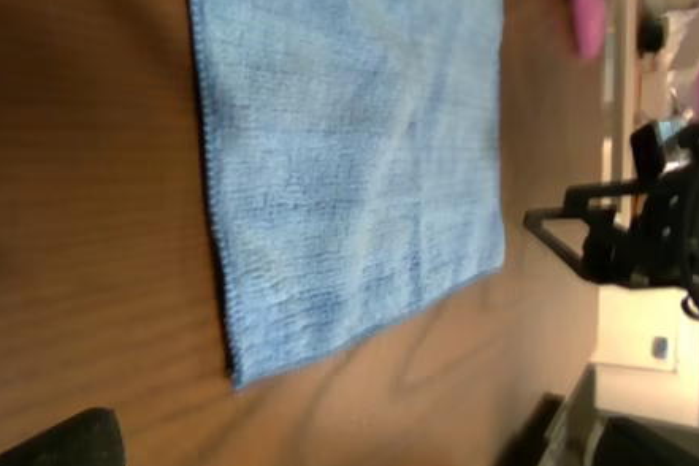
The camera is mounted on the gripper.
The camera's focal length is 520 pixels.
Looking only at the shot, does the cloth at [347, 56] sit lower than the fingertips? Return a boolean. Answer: False.
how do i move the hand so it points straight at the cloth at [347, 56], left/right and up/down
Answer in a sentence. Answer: To point right at the cloth, I need to shift 0.2 centimetres to the left and 5.1 centimetres up.
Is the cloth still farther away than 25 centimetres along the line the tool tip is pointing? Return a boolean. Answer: false
